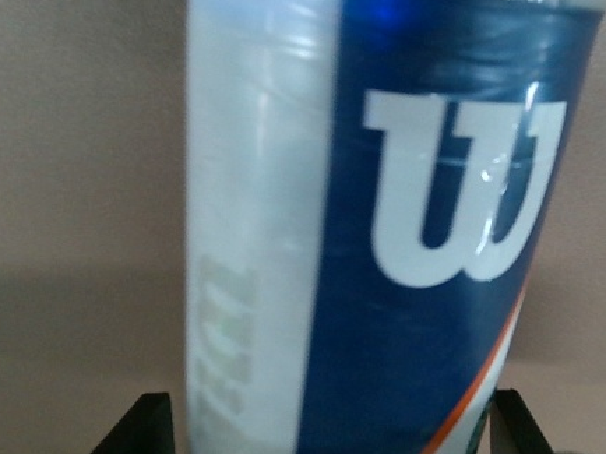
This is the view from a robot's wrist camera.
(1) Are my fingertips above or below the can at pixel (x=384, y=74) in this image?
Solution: below
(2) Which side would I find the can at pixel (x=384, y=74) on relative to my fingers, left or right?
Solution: right
